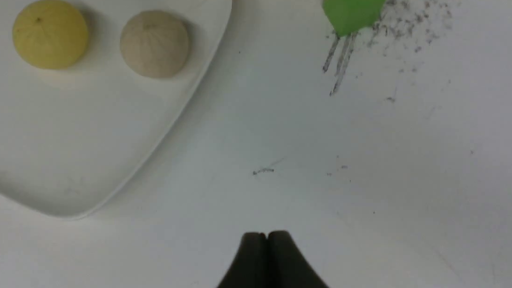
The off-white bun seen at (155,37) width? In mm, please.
Around 51 mm, I'd say.

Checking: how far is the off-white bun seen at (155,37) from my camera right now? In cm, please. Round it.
31 cm.

